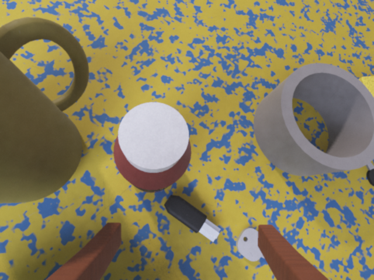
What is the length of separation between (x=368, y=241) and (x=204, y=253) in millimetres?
161

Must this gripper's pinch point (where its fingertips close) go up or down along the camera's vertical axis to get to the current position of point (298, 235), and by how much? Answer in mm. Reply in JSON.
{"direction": "down", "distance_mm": 29}

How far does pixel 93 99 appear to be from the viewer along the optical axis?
0.194 meters

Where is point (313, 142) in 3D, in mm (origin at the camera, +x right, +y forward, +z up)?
(133, 221, -3)

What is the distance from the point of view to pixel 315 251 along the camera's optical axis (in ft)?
0.627

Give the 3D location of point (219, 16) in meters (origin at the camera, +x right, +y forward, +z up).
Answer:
(0.038, 0.246, 0.145)

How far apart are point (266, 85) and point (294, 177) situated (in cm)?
10.1

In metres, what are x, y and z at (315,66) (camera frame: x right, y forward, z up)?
(0.113, 0.186, 0.065)

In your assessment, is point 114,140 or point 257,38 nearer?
point 114,140

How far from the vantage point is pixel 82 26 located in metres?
0.213

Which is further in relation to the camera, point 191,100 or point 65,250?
point 191,100

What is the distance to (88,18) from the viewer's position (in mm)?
216

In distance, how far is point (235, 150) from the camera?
0.204 m

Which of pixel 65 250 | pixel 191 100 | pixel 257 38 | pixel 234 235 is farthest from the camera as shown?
pixel 257 38

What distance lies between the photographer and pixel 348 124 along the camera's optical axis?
0.668 feet

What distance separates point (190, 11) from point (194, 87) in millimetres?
96

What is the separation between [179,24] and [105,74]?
99 mm

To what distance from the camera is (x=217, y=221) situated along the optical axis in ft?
0.604

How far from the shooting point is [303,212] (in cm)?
19.9

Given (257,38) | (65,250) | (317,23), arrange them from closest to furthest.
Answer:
(65,250)
(257,38)
(317,23)

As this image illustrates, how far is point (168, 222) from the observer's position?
177 millimetres

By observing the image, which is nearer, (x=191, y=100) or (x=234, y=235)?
(x=234, y=235)

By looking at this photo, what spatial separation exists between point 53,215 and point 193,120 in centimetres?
14.2

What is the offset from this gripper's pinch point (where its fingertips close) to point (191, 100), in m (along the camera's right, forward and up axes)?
(0.003, 0.081, 0.098)

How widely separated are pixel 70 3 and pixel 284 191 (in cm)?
28.7

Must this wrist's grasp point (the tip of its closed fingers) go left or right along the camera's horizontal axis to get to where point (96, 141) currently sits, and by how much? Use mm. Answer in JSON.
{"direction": "left", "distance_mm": 81}

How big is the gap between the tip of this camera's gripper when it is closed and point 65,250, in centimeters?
10.1
